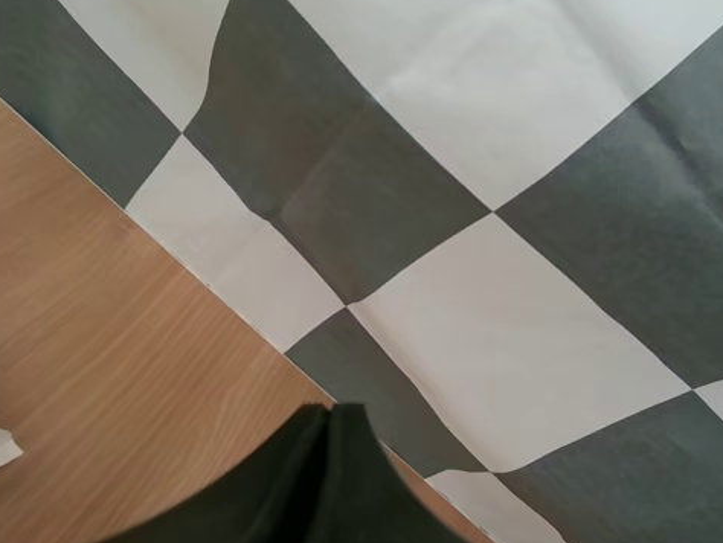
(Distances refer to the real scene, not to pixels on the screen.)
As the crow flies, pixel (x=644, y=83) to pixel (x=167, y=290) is 0.331 m.
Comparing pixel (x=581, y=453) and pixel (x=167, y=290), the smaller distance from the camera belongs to pixel (x=581, y=453).
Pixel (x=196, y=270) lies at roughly 0.445 m from the camera.
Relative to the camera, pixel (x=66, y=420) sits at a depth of 0.348 m.
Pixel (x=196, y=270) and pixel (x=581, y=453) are 0.297 m apart.
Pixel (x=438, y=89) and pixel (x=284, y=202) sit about 0.143 m from each other.
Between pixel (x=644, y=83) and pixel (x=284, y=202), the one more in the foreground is pixel (x=644, y=83).
